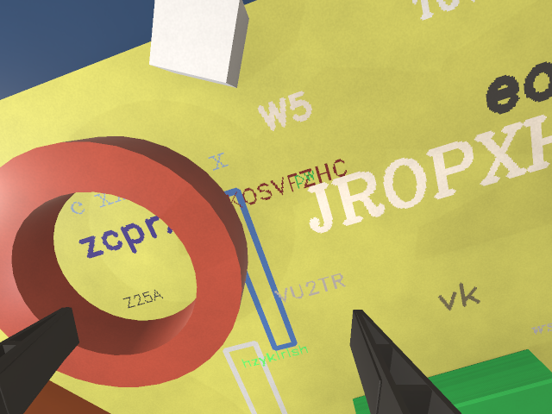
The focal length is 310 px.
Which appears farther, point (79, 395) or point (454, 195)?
point (79, 395)

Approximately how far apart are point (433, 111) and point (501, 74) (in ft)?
0.093

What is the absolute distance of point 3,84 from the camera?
0.130 metres

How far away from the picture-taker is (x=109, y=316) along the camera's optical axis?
15.9cm

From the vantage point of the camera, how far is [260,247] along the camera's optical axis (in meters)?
0.147

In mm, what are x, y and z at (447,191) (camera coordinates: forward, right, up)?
(137, 76, 7)

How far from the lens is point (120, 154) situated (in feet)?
0.363

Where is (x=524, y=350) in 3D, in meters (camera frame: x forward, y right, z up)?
(0.160, 0.129, -0.075)

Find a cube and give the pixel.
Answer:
[200,39]

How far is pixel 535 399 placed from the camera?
0.480 ft

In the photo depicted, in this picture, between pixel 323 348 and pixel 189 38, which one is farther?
pixel 323 348

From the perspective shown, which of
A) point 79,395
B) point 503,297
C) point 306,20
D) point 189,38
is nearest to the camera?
point 189,38

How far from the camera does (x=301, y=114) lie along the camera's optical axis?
0.128 meters

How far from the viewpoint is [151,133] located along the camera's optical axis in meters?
0.132

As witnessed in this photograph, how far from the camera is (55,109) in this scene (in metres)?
0.130

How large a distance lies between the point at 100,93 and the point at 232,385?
0.162 m

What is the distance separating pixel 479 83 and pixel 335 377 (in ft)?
0.521

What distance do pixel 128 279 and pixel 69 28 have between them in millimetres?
113

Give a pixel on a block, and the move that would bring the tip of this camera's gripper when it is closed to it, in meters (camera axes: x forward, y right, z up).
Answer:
(494, 386), offset (0.033, 0.131, -0.042)
